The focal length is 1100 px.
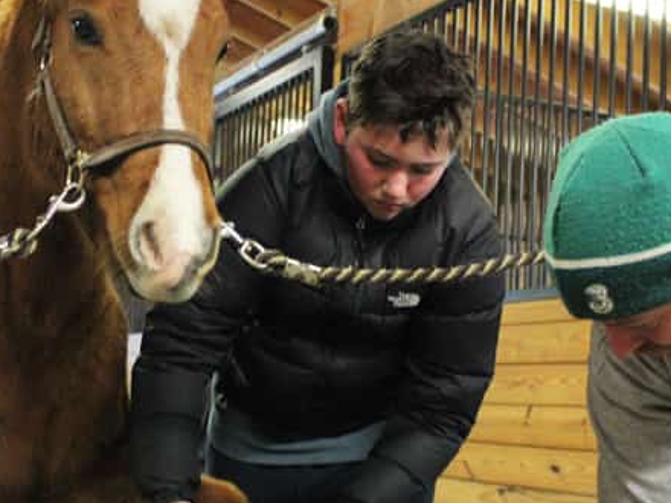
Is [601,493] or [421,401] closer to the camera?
[601,493]

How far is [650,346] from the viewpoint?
130 cm

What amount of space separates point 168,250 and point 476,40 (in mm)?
2339

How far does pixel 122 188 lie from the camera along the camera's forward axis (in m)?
1.46

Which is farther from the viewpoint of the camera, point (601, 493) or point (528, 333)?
point (528, 333)

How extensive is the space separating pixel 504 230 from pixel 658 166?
2268 mm

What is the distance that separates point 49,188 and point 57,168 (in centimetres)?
5

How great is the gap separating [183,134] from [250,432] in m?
0.67

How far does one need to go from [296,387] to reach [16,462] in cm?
48

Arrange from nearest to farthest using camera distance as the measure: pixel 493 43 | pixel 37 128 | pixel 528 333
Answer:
pixel 37 128, pixel 528 333, pixel 493 43

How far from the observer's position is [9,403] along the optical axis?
1766 millimetres

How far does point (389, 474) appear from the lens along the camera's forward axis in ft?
5.67

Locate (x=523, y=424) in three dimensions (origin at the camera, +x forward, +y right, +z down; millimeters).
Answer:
(3138, 540, 497)

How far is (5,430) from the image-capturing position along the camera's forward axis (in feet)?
5.75

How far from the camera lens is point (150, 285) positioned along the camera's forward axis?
4.42ft

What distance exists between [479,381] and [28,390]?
2.49ft

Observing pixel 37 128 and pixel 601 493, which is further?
pixel 37 128

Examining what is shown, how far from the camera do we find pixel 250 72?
5.28 meters

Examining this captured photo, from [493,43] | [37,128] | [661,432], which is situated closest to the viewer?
[661,432]

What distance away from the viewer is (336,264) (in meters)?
1.82

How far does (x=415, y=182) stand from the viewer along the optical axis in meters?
1.70

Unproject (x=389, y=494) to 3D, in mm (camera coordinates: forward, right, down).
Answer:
(1714, 86, 385)

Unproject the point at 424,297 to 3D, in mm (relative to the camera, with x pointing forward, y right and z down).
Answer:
(1848, 149, 79)
